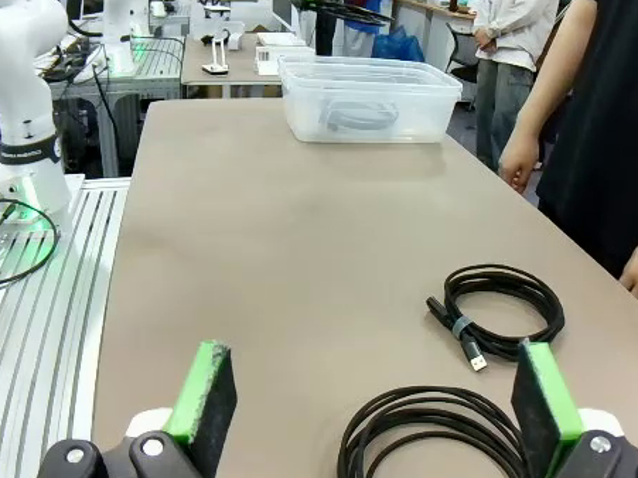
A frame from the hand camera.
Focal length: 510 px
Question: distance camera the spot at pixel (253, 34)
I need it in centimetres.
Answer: 257.2 cm.

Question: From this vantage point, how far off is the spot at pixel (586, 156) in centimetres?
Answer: 74.2 cm.

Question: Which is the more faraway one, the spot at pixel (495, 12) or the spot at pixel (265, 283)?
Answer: The spot at pixel (495, 12).

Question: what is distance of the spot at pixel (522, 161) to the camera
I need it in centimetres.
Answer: 89.2 cm.

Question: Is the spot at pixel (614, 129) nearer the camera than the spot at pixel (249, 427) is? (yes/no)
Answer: No.

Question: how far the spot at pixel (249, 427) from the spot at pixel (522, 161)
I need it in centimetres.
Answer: 72.9 cm.

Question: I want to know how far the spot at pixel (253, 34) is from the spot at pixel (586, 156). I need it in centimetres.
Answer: 220.7 cm.

